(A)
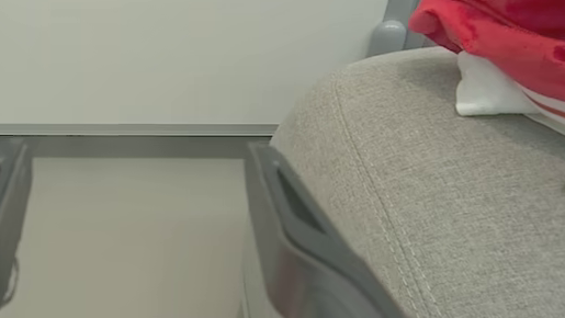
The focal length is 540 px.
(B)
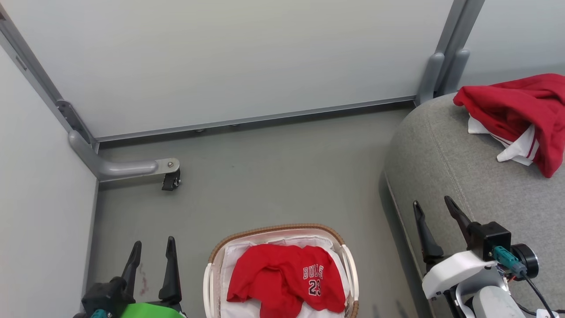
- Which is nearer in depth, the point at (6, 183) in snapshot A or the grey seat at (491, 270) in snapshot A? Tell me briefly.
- The point at (6, 183) in snapshot A is closest.
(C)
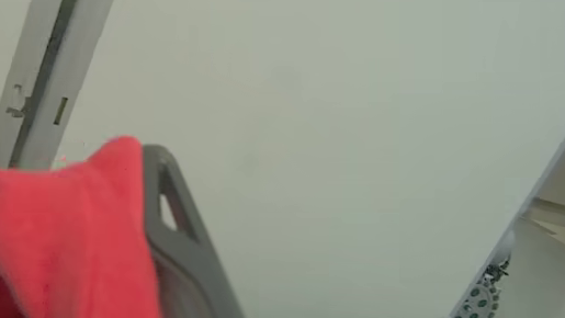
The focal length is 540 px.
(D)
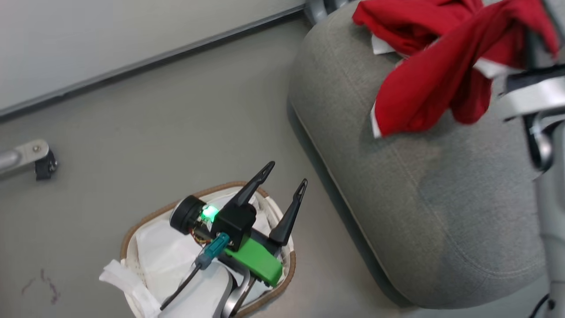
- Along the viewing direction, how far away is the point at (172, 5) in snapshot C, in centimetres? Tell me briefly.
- 60.9 cm, roughly.
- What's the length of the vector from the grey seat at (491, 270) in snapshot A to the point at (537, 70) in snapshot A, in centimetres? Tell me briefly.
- Around 10.3 cm, point to point.
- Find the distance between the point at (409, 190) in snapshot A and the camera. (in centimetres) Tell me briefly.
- Depth: 32.3 cm.
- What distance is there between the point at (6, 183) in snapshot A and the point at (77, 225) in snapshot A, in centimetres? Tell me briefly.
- 63.4 cm or so.
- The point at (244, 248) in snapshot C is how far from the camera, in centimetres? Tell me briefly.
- The point at (244, 248) in snapshot C sits about 86.0 cm away.
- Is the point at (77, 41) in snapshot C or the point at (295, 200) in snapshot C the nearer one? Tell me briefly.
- The point at (77, 41) in snapshot C sits closer.
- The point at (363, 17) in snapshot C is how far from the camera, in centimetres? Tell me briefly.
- Roughly 78.4 cm from the viewpoint.
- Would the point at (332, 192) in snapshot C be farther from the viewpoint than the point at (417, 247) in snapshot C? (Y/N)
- N
